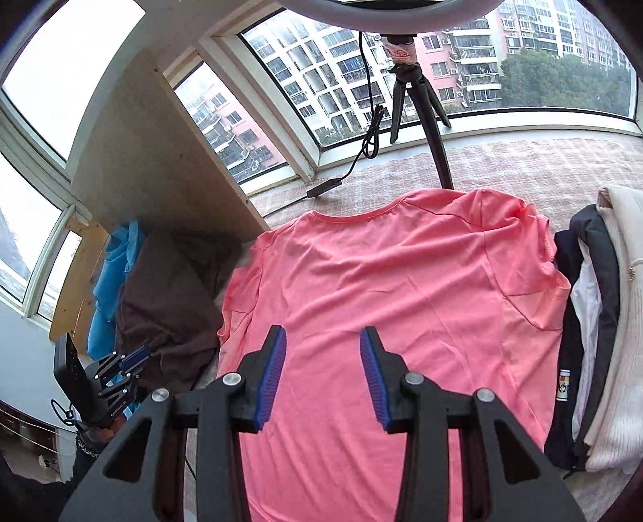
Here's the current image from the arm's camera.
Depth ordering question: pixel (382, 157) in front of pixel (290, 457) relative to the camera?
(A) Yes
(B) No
(B)
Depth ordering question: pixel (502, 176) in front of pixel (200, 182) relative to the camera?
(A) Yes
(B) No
(A)
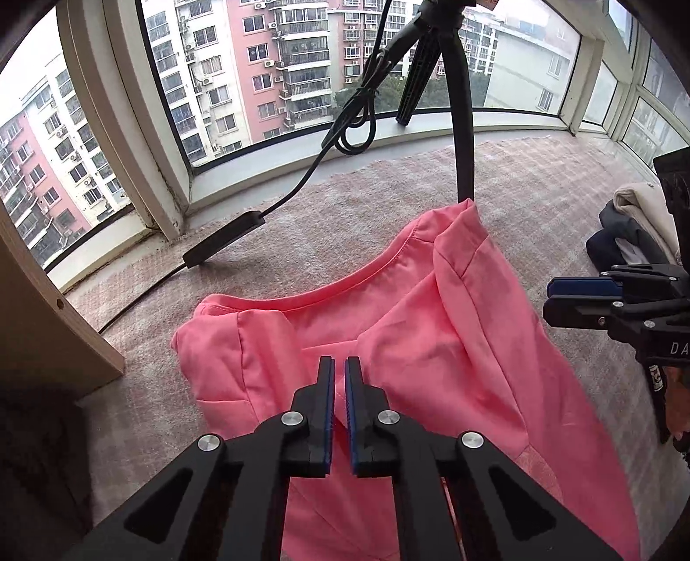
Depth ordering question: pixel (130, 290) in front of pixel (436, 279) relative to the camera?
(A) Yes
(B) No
(B)
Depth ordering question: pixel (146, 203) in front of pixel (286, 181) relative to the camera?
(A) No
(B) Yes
(B)
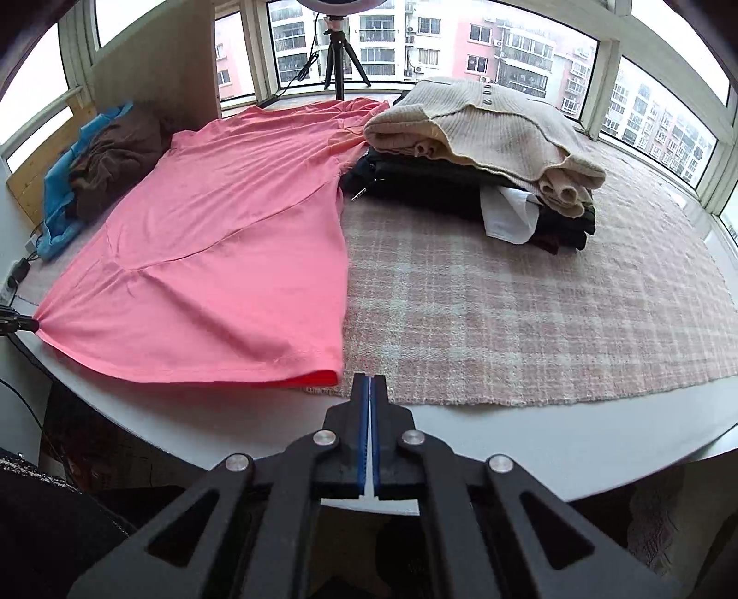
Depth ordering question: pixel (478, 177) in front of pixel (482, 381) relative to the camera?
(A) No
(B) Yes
(A)
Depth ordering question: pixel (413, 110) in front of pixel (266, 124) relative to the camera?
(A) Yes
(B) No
(A)
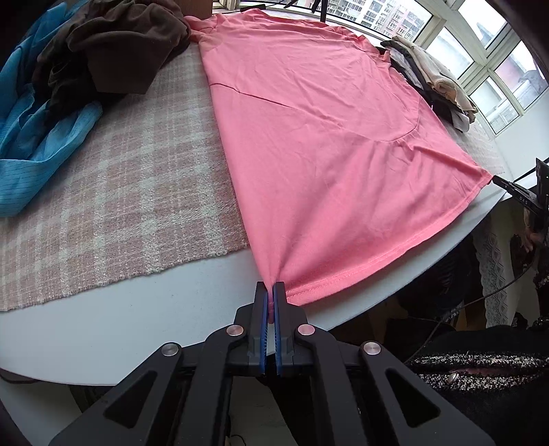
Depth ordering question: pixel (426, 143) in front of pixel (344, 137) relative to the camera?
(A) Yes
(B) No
(B)
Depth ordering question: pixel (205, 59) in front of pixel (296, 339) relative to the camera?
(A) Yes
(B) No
(B)
